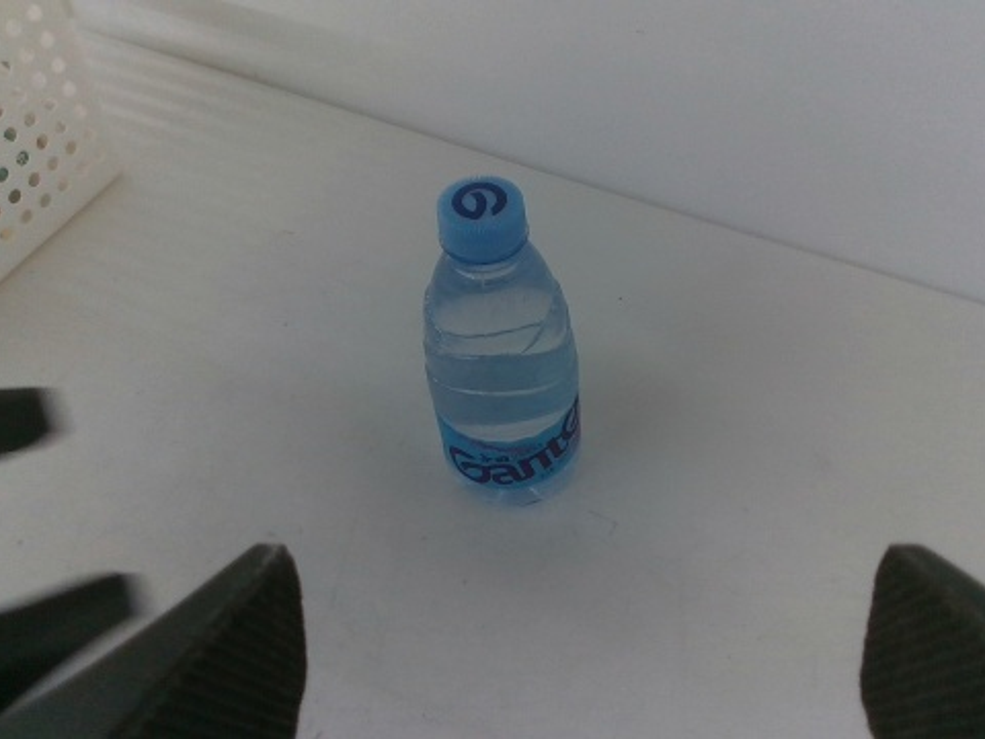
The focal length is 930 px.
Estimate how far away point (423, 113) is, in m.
0.632
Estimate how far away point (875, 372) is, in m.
0.496
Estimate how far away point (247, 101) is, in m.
0.650
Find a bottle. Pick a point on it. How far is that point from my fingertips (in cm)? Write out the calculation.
Where the fingertips would meet: pixel (584, 615), depth ≈ 11.9 cm
Bottle: pixel (499, 337), depth ≈ 35.7 cm
Forward = object depth - fingertip depth = 35.7 - 11.9 = 23.8 cm
Right of the fingertips ≈ -1.9 cm
Down from the fingertips ≈ -4.3 cm
Total distance = √(forward² + right² + down²) = √(23.8² + (-1.9)² + (-4.3)²) = 24.3 cm
